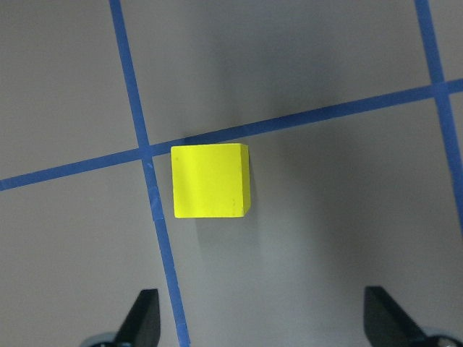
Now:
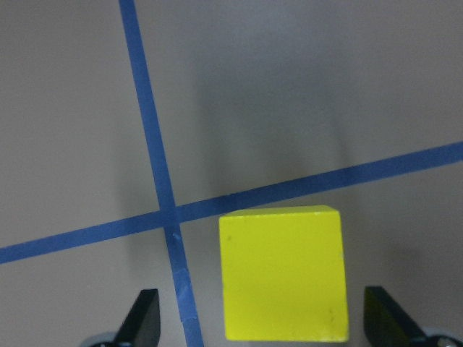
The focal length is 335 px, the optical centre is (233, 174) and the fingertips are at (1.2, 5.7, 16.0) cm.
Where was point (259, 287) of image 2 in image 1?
[193, 187]
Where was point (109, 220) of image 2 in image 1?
[103, 155]
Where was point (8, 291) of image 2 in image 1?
[35, 202]
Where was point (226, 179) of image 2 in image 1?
[184, 127]
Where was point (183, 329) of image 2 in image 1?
[154, 226]
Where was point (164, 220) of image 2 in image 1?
[141, 155]
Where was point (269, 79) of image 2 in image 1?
[216, 57]
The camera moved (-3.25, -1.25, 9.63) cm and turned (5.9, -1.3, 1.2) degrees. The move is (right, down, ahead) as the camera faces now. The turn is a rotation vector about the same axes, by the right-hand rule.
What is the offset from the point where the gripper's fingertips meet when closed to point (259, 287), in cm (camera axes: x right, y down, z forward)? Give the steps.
Match in image 1: (193, 187)
Lens distortion: small
Without the rotation = (193, 187) rotated by (-5.9, 1.3, -1.2) degrees = (201, 222)
Disparity in y = 222 - 287 = -65 px
Pixels from centre = 222 - 174 = 48 px
Depth = (focal length · move down - pixels from centre · move ahead) / disparity = (335 · (-1.25) - 48 · 9.63) / (-65) = (-418.75 - 462.24) / (-65) = -880.99 / (-65) = 13.6 cm
Right of the camera = (x - centre x) · depth / focal length = (259 - 233) · 13.6 / 335 = 1.1 cm
Down from the camera = (y - centre y) · depth / focal length = (287 - 174) · 13.6 / 335 = 4.6 cm
From the fingertips = (right, down, depth) - fingertips = (1.1, 4.6, 13.6) - (1.2, 5.7, 16.0) = (-0.1, -1.1, -2.4) cm
Would the fingertips close on that exact spot? maybe
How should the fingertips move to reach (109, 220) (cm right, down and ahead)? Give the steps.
Match in image 1: (103, 155)
Lens distortion: small
Without the rotation = (103, 155) rotated by (-5.9, 1.3, -1.2) degrees = (112, 192)
Disparity in y = 192 - 220 = -28 px
Pixels from centre = 192 - 174 = 18 px
Depth = (focal length · move down - pixels from centre · move ahead) / disparity = (335 · (-1.25) - 18 · 9.63) / (-28) = (-418.75 - 173.34) / (-28) = -592.09 / (-28) = 21.1 cm
Right of the camera = (x - centre x) · depth / focal length = (109 - 233) · 21.1 / 335 = -7.8 cm
Down from the camera = (y - centre y) · depth / focal length = (220 - 174) · 21.1 / 335 = 2.9 cm
From the fingertips = (right, down, depth) - fingertips = (-7.8, 2.9, 21.1) - (1.2, 5.7, 16.0) = (-9.0, -2.8, 5.1) cm
Would the fingertips close on that exact spot? no
